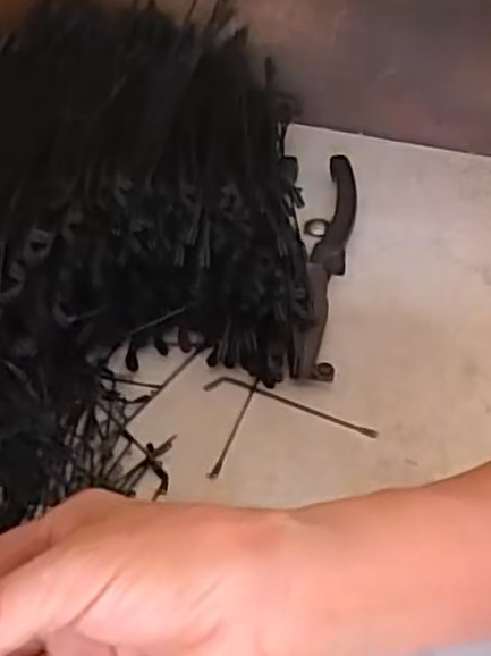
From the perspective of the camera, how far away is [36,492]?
0.364 meters

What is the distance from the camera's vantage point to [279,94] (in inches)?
21.63

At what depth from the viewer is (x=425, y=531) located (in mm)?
267

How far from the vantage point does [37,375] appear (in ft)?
1.270

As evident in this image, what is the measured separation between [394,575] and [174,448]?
0.486ft

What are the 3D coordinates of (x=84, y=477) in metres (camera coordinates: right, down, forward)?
(-0.068, 0.063, 0.372)

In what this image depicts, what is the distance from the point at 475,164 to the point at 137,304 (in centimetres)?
25.9

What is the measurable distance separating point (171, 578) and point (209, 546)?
13mm

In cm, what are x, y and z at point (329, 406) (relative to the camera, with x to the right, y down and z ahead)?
(4.1, 3.8, 40.3)

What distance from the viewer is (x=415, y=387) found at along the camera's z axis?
41.2 cm

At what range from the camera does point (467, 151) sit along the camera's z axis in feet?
1.803

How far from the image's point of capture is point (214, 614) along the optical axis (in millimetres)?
246

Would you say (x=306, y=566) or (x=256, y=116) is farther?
(x=256, y=116)

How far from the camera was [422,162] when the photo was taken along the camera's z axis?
54.6cm

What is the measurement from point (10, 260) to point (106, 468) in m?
0.101

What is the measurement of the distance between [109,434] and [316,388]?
100 mm

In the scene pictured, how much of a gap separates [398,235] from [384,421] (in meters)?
0.145

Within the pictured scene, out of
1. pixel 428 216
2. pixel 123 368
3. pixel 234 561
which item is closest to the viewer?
pixel 234 561

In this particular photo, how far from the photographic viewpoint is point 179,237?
1.338ft

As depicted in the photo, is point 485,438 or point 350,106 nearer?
point 485,438

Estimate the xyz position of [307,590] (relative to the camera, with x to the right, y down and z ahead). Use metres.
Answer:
(0.019, 0.077, 0.251)

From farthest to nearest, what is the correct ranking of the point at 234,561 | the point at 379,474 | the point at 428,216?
the point at 428,216
the point at 379,474
the point at 234,561

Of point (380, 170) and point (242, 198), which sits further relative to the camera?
point (380, 170)
